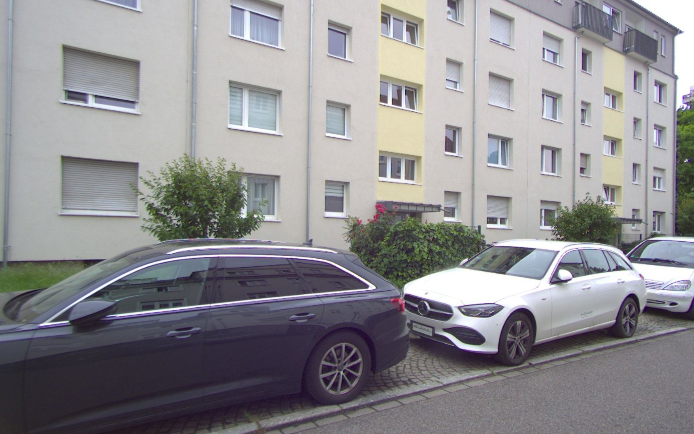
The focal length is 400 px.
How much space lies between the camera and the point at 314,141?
13893mm

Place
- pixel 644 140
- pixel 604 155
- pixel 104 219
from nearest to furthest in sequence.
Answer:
pixel 104 219 < pixel 604 155 < pixel 644 140

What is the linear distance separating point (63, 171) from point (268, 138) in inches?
223

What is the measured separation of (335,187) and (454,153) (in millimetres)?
5917

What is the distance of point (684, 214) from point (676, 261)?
70.4 ft

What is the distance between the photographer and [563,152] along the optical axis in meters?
21.6

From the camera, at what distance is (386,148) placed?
50.9ft

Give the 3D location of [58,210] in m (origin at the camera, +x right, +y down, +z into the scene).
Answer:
(-7.51, -0.16, 10.34)

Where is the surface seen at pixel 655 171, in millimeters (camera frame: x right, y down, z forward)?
(20954, -2937, 27369)

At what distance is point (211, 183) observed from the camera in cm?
965

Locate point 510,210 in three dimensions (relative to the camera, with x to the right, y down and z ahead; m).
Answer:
(7.86, -0.30, 19.23)

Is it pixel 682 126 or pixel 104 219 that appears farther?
pixel 682 126

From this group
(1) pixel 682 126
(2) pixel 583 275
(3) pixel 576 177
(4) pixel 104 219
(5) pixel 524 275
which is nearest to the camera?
(5) pixel 524 275

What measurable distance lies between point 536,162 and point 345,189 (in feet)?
37.0

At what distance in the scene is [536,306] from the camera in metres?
5.17

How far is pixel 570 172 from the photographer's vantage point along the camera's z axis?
2180cm

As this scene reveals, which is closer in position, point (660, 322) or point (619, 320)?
point (619, 320)

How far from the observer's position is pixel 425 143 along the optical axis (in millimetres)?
16498

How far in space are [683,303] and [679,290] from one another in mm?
274

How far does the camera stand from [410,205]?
14734 mm

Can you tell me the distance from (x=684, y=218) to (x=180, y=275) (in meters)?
30.1

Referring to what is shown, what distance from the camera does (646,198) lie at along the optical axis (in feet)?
86.2

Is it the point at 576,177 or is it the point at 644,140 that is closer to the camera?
the point at 576,177
